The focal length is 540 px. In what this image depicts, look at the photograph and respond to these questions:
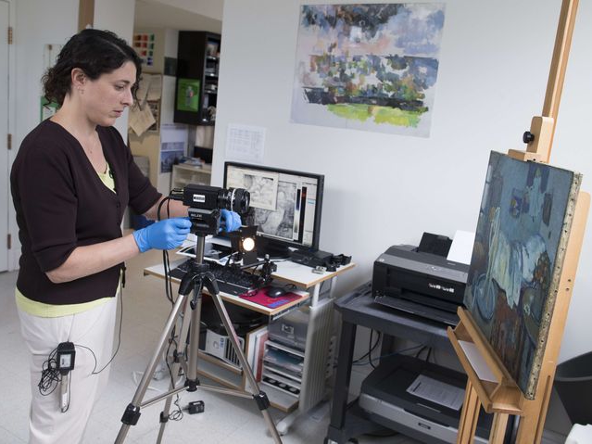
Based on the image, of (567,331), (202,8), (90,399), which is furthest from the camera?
(202,8)

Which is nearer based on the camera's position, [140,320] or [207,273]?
[207,273]

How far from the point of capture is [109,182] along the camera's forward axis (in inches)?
62.9

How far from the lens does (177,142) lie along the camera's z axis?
6149mm

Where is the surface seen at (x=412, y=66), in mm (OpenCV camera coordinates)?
(541, -722, 2536)

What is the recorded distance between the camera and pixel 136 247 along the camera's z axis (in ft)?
5.11

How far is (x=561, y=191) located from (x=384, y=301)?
1.25 meters

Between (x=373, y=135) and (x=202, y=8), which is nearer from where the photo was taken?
(x=373, y=135)

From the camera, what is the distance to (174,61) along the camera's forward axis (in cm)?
599

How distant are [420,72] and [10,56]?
308cm

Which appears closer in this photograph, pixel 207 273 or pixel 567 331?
pixel 207 273

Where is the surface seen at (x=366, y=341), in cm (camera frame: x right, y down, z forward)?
(37, 62, 284)

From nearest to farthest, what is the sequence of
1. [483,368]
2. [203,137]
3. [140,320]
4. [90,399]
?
[483,368] < [90,399] < [140,320] < [203,137]

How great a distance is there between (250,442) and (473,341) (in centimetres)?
129

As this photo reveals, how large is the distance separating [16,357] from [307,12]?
2382 mm

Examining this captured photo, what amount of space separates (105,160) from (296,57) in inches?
58.9

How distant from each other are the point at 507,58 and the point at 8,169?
141 inches

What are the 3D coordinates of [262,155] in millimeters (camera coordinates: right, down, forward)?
(-185, -369, 3011)

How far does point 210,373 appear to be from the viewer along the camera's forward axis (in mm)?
2696

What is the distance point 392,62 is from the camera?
258 cm

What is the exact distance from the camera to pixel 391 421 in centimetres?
225

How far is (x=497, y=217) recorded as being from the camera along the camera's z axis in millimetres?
1437

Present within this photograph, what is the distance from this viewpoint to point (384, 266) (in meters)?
2.23
